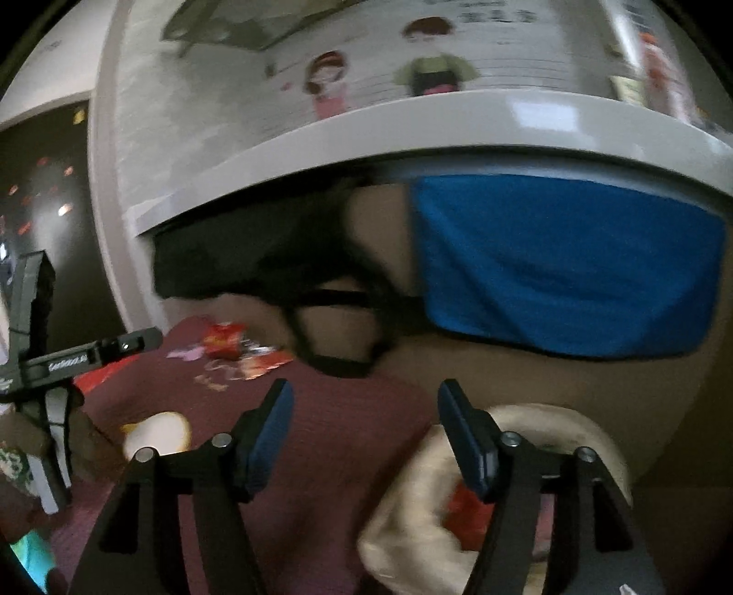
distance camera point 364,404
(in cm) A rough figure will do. About 34 cm.
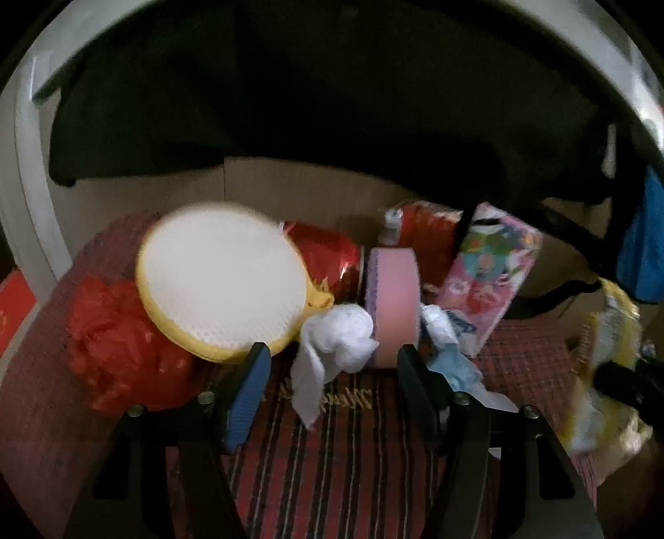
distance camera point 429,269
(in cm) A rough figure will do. About 20 cm.
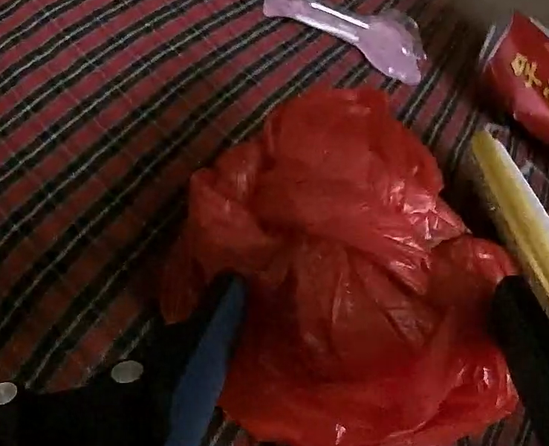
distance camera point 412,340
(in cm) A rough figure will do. About 10 cm.
